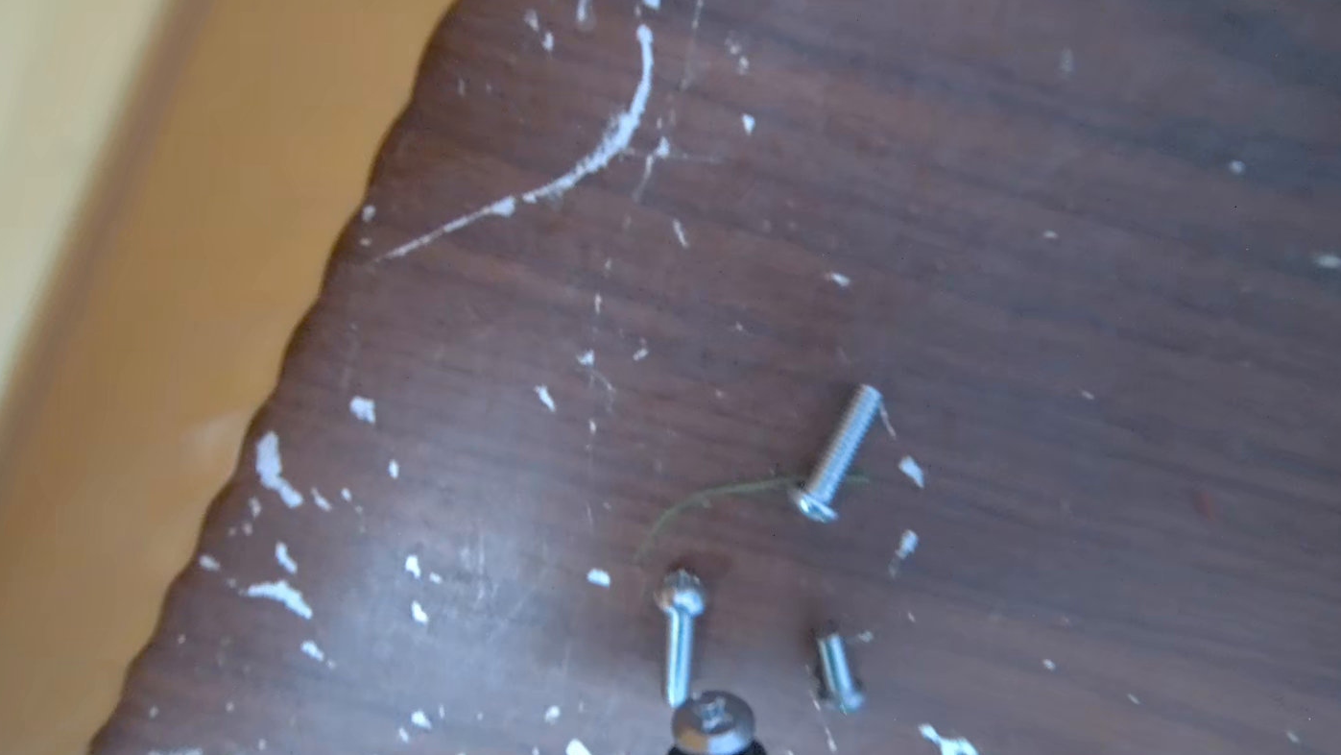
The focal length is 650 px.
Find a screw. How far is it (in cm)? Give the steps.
Position in the image: (812, 498)
Edges: (807, 517), (861, 385)
Apparent span = √((861 - 807)² + (517 - 385)²) = 143 px
True span ≈ 2.3 cm
Distance from the camera = focal length · true span / apparent span = 650 · 2.3 / 143 = 10.5 cm
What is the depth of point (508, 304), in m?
0.108
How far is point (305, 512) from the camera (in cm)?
11.4
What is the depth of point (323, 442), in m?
0.111
